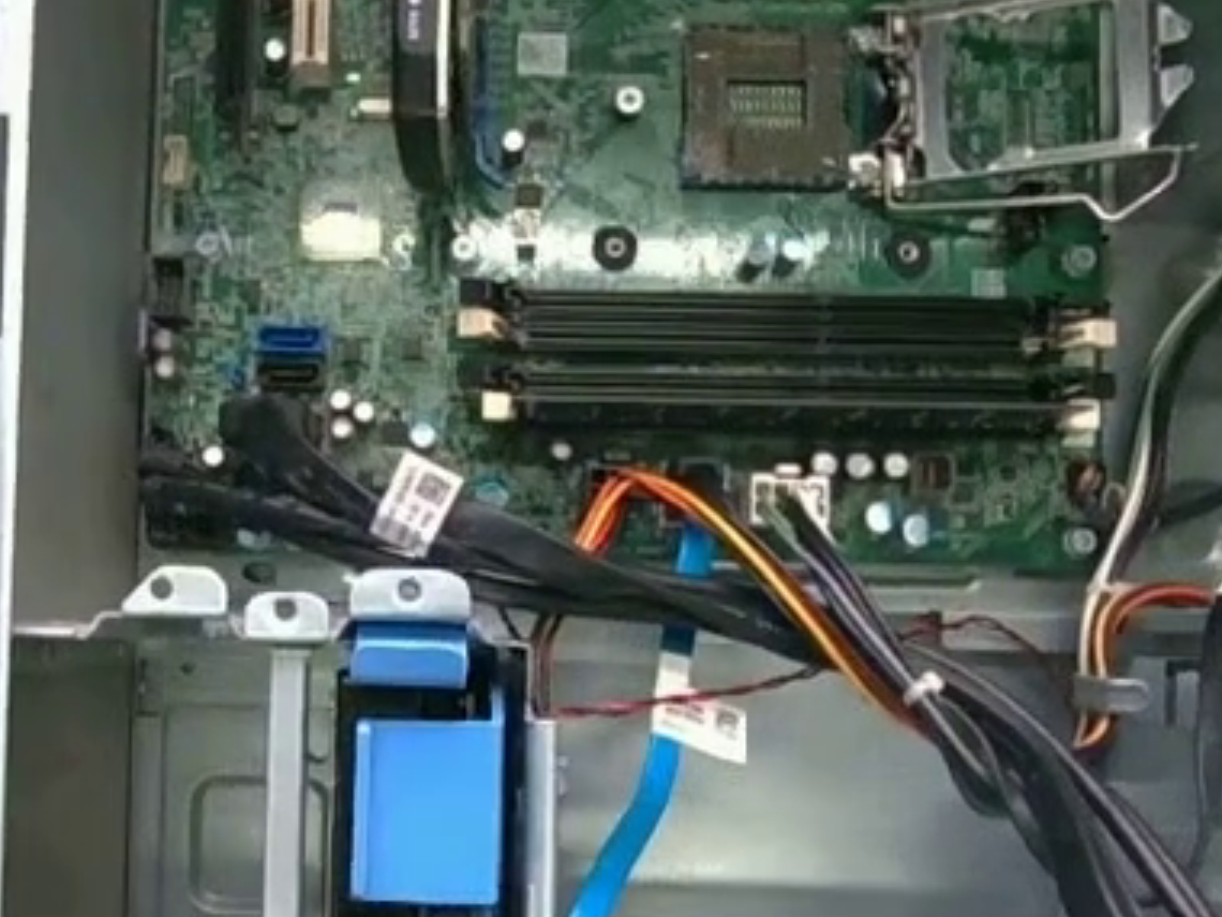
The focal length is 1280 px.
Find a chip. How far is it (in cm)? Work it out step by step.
Location: (766, 88)
Edge pixels: (686, 107), (844, 107)
Span in pixels = 844 - 686 = 158 px
Physical span ≈ 4.0 cm
Distance from the camera = focal length × physical span / span in pixels = 1280 × 4.0 / 158 = 32.4 cm
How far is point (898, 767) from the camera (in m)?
0.337
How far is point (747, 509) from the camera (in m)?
0.304
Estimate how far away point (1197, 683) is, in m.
0.259
